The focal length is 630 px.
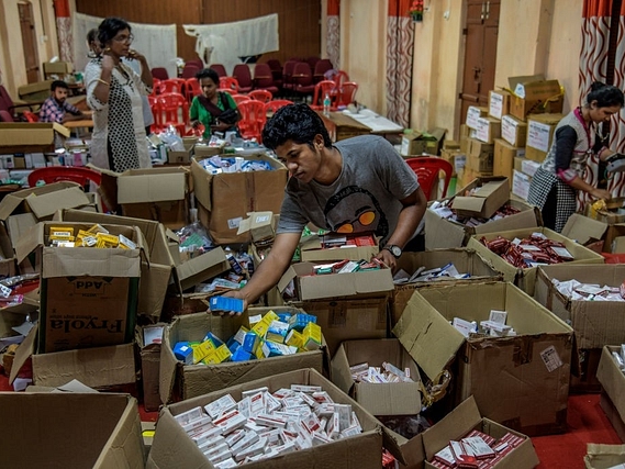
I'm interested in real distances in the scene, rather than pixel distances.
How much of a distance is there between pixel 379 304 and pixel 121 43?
2648 millimetres

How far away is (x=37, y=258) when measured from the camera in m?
3.31

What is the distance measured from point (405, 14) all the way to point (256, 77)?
4.41 metres

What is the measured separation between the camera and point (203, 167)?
397 centimetres

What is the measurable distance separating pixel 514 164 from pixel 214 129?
9.19 feet

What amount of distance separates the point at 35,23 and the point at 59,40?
1951mm

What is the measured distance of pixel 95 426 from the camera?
1876 mm

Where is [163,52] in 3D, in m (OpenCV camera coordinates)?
(-3.51, -4.29, 14.86)

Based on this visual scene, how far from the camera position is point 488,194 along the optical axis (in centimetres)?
353

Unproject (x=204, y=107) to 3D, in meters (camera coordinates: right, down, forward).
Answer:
(-1.00, -1.19, 5.89)

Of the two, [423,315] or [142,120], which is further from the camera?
[142,120]

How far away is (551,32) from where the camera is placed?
19.4 ft

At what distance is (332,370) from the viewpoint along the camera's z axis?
232cm

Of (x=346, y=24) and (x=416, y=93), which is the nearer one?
(x=416, y=93)

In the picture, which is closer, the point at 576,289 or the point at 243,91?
the point at 576,289

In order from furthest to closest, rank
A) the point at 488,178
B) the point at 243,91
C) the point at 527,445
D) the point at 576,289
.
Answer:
the point at 243,91 > the point at 488,178 > the point at 576,289 > the point at 527,445

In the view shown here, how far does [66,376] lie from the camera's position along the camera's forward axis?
2.33 m

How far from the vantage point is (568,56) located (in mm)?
5612

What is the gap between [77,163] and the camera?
4.96 m

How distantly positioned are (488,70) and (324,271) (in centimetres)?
591

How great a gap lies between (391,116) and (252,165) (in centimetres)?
708

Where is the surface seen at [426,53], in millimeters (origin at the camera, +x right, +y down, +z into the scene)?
(1651, -2620, 9172)

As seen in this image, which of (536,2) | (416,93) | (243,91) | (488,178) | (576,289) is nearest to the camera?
(576,289)
